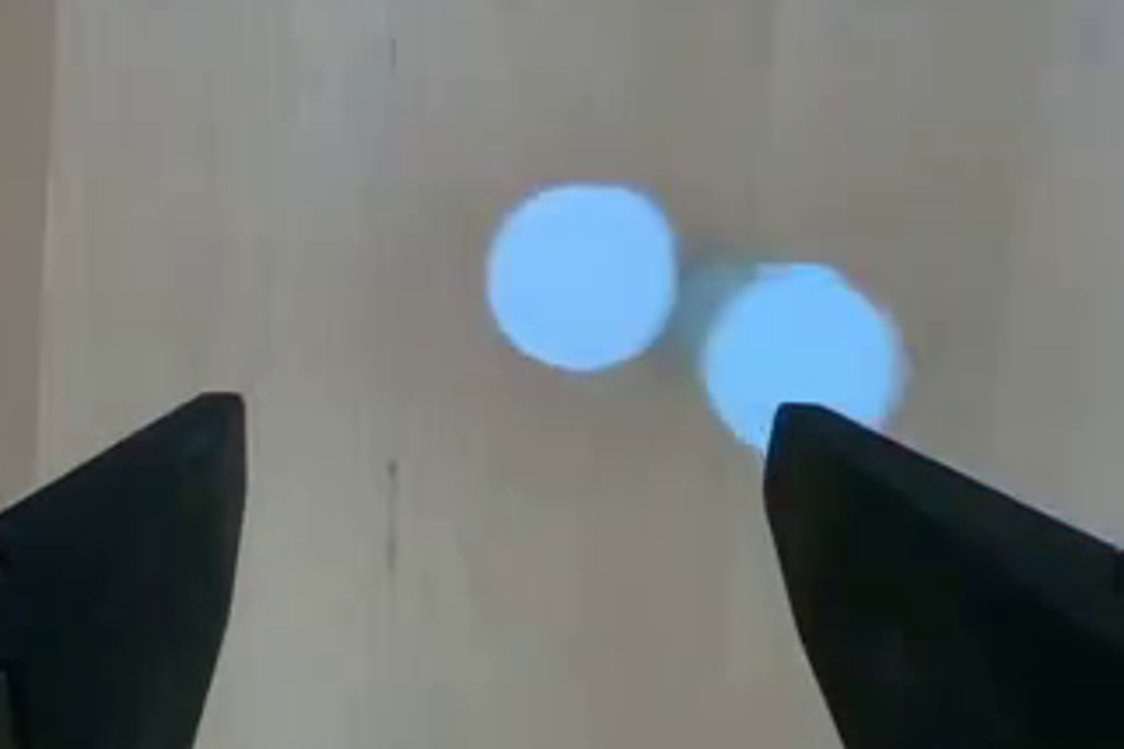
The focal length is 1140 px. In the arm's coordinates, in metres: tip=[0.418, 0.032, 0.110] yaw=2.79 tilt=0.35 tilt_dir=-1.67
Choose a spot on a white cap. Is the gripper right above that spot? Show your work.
White cap: pixel (583, 264)
Going straight down, the gripper lands at: (516, 353)
Gap right in the picture: about 0.009 m
Gap up in the picture: about 0.018 m
Picture right, in the arm's axes = (cos(yaw), sin(yaw)) = (cos(2.79), sin(2.79)) = (-0.939, 0.344)
Picture up, in the arm's axes = (-sin(yaw), cos(yaw)) = (-0.344, -0.939)
Move = gap right * picture right + gap up * picture up = 0.009 * (-0.939, 0.344) + 0.018 * (-0.344, -0.939) = (-0.015, -0.014) m
Target = tip + move = (0.418, 0.032) + (-0.015, -0.014) = (0.403, 0.018) m
Length of the move = sqrt((-0.015)^2 + (-0.014)^2) = 0.021 m
Lined up (within 0.02 m)? 0.021 >= 0.02, so no
